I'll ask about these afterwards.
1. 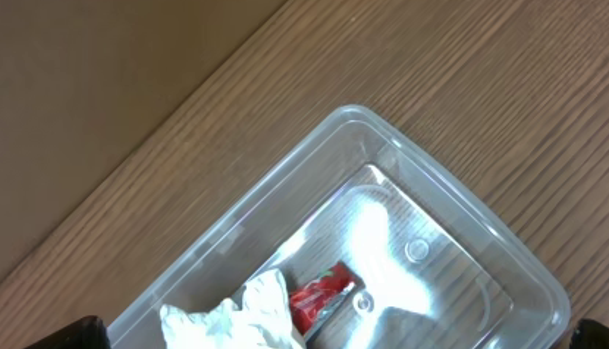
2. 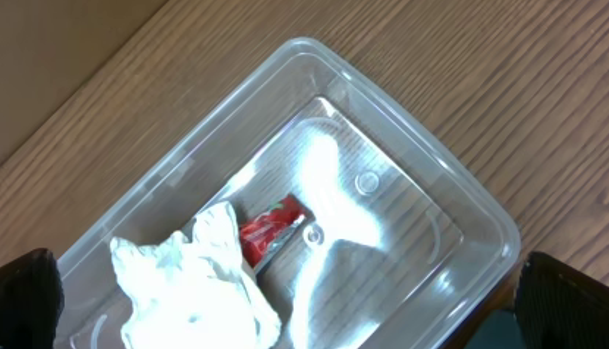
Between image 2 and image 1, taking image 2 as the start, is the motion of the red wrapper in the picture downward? yes
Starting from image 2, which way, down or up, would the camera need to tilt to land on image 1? up
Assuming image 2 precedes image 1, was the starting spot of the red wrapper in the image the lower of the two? no
